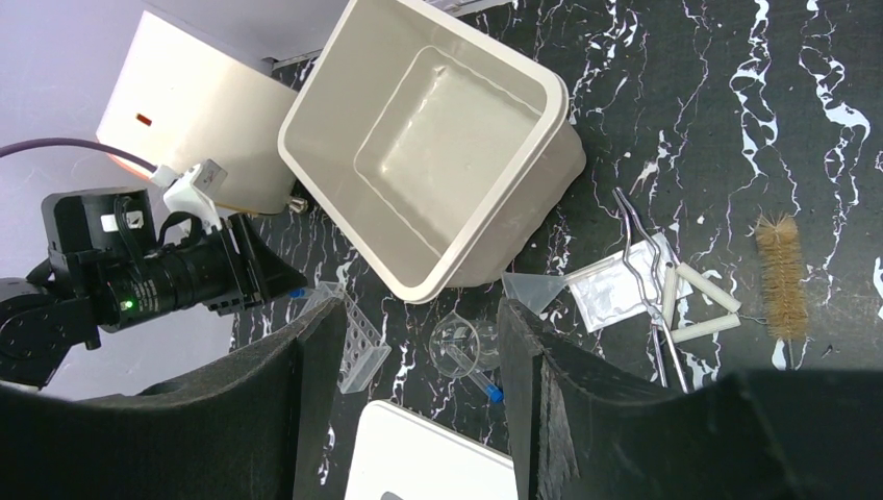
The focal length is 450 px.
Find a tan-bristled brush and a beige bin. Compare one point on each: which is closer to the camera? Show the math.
Tan-bristled brush: at (777, 234), depth ≈ 33.4 cm
Beige bin: at (430, 148), depth ≈ 56.6 cm
Depths: 33.4 < 56.6
Answer: tan-bristled brush
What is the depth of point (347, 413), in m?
0.595
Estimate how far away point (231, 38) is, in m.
0.765
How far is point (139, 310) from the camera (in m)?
0.374
